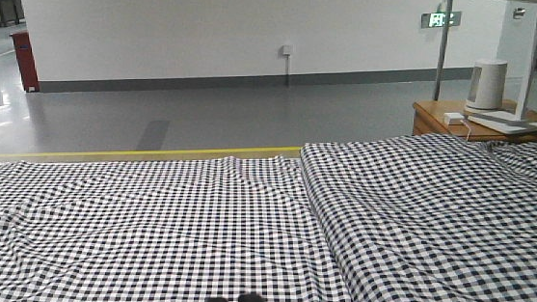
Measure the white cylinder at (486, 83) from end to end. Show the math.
True size ≈ 17.8 cm
Opposite edges: (483, 108), (490, 60)
Apparent size = √((490 − 483)² + (108 − 60)²) = 49 px
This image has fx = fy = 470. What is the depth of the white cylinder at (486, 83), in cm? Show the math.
Distance = focal length × true size / apparent size = 470 × 17.8 / 49 = 170.7 cm
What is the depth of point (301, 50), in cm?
456.5
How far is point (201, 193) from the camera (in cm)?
127.3
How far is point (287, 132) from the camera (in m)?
3.38
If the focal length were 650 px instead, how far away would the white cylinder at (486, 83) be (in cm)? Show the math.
Distance = focal length × true size / apparent size = 650 × 17.8 / 49 = 236.1 cm
